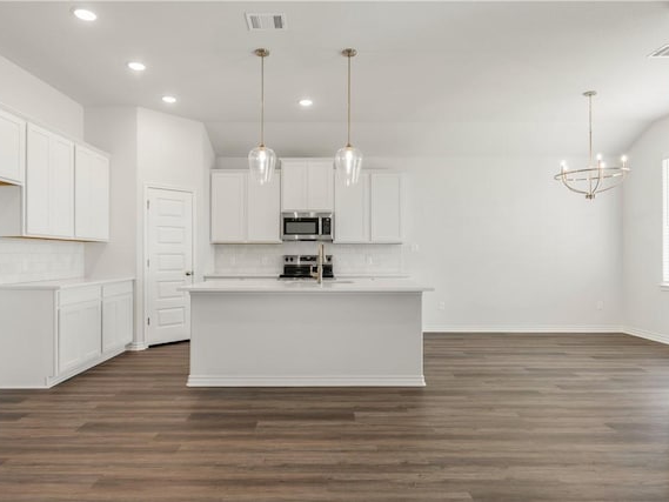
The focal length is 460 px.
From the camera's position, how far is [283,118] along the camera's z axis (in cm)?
625

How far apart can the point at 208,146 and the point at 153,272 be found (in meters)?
2.07

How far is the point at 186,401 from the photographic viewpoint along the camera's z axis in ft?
12.1

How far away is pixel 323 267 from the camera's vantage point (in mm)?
6947

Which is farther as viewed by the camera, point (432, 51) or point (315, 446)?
point (432, 51)

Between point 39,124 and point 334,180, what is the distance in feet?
12.3

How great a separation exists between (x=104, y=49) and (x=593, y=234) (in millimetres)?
6957

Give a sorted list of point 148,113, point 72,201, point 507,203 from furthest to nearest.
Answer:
1. point 507,203
2. point 148,113
3. point 72,201

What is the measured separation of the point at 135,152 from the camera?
18.8ft

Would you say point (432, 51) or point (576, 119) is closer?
point (432, 51)

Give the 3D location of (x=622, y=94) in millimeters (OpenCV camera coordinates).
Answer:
(3327, -1808, 5433)

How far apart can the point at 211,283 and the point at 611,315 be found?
6.13 meters

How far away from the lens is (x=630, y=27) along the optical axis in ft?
12.5

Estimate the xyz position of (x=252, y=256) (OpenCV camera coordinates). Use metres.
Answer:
(-1.27, 0.09, 7.05)

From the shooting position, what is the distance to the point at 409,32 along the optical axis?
385cm

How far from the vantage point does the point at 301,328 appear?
4.20 m

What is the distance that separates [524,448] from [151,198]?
16.3 feet

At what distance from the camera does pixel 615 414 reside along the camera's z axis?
136 inches

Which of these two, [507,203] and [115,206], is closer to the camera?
[115,206]

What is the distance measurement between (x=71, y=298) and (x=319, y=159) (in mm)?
3824

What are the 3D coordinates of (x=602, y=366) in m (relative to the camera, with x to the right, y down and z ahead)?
(2.84, 1.22, 4.97)

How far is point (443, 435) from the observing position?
302cm

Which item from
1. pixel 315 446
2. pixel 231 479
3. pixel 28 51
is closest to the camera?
pixel 231 479
